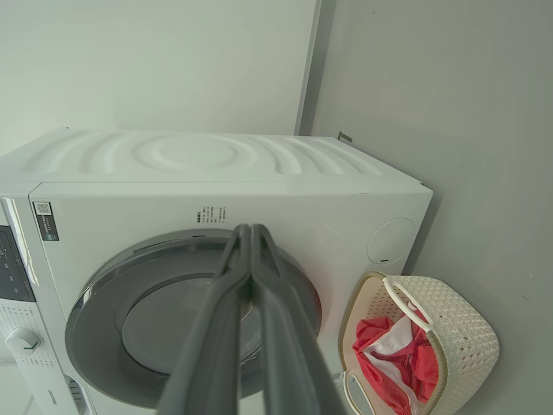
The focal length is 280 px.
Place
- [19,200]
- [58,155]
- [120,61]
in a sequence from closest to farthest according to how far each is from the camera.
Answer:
1. [19,200]
2. [58,155]
3. [120,61]

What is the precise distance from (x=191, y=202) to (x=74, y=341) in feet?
0.994

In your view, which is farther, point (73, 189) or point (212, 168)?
point (212, 168)

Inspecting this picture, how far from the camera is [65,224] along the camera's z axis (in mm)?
397

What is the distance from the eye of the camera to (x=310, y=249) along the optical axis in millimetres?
522

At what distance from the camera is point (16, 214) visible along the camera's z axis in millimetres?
370

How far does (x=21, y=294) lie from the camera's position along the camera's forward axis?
1.387 feet

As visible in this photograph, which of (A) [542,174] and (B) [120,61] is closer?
(A) [542,174]

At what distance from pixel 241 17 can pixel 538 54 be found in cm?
74.0

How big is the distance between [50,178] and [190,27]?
0.660 meters

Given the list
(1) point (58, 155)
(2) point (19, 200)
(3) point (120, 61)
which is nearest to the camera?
(2) point (19, 200)

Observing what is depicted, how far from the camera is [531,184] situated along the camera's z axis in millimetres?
429

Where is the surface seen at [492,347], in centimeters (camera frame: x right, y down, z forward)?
(32.5, 21.2, 44.0)

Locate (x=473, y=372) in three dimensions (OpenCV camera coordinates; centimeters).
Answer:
(27.9, 23.3, 40.7)

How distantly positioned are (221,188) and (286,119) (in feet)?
2.158

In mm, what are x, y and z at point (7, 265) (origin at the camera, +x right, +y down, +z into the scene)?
(-440, 93, 400)

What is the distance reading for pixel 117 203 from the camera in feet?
1.355

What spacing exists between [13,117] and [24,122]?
1.27 inches

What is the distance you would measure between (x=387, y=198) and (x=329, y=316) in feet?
0.878

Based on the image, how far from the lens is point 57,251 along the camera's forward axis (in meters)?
0.410

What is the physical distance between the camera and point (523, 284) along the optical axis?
43.8 centimetres

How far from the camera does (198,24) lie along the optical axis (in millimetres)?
854
